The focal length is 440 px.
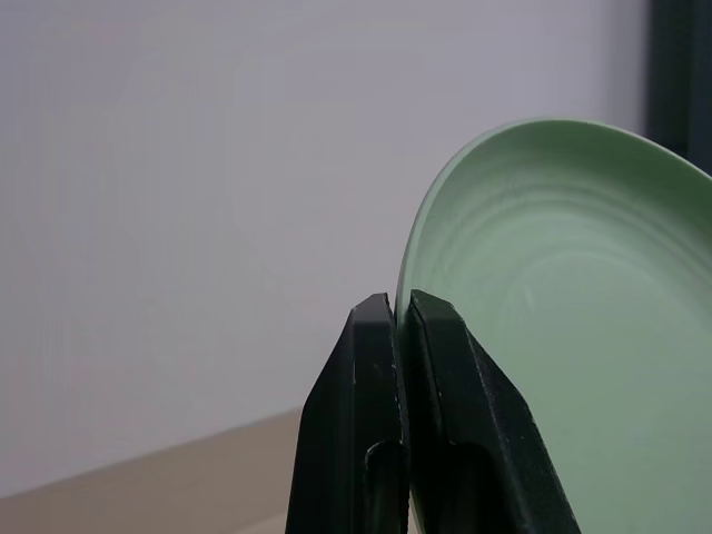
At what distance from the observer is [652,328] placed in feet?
0.499

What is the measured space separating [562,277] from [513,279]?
20mm

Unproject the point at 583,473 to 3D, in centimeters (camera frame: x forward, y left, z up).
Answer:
(11.5, -6.0, -5.4)

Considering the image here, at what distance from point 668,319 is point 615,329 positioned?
3.0cm

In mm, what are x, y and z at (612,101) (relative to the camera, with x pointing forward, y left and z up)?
(818, -485, 318)

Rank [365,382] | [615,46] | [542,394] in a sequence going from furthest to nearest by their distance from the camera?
1. [615,46]
2. [542,394]
3. [365,382]

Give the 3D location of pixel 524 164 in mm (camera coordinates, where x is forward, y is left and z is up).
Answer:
(147, -57, 36)

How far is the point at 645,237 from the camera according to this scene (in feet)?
0.552

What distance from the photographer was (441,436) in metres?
0.062

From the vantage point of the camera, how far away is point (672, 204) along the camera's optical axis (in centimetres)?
16.8

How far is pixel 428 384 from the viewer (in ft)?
0.227

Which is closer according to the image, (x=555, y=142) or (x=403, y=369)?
(x=403, y=369)

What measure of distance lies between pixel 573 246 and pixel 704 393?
2.56 inches

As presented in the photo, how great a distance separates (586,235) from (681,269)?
0.153 feet

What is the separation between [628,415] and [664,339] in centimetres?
4.0

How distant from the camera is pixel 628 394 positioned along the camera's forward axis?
13.3 centimetres

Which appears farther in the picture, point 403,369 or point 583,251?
point 583,251

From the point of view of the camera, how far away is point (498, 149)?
13.9cm

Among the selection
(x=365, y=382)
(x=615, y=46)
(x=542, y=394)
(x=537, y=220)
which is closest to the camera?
(x=365, y=382)

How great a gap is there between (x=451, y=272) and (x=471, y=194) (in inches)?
1.06

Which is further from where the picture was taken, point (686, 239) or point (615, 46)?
point (615, 46)

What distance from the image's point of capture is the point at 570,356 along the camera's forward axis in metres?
0.132

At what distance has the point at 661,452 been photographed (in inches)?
5.00
